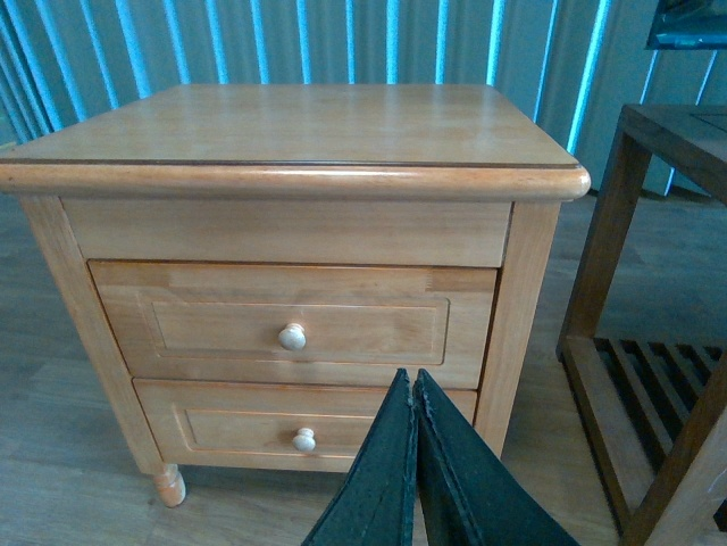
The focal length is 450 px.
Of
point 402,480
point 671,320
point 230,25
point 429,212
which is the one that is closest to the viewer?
point 402,480

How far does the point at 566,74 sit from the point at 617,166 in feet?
2.409

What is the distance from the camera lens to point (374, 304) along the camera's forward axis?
410mm

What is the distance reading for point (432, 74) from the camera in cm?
132.1

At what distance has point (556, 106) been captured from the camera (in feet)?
4.201

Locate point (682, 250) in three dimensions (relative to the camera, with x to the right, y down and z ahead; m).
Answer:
(0.825, -0.072, 1.164)

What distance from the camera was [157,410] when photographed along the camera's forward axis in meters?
0.506

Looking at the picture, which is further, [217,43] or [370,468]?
[217,43]

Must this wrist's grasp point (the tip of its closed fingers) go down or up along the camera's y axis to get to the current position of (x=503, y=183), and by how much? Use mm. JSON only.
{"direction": "up", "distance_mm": 93}

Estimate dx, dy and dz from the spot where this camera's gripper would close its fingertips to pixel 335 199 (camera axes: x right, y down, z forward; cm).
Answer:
(-3.0, -8.4, 25.2)

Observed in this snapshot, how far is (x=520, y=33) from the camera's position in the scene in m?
1.200

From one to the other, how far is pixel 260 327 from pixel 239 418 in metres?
0.138

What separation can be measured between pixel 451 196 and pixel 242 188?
0.159 meters

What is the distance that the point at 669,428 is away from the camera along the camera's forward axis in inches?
26.05

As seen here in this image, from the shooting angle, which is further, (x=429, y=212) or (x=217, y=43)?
(x=217, y=43)

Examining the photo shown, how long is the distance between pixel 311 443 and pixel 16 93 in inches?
70.05

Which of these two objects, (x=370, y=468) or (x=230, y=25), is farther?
(x=230, y=25)

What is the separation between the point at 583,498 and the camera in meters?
0.608

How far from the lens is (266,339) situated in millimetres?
441

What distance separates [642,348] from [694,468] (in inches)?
15.55

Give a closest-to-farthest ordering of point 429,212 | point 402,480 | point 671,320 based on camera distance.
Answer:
point 402,480
point 429,212
point 671,320

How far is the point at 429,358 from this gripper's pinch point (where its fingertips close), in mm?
350

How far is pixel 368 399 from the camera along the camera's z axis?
475 millimetres

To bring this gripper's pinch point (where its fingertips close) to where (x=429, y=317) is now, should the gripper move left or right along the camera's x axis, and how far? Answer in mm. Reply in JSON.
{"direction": "right", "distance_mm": 52}

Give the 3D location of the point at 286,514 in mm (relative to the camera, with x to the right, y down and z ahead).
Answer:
(-103, 314, 598)

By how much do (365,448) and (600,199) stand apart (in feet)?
2.381

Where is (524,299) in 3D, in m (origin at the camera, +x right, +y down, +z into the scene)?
(0.140, 0.018, 0.397)
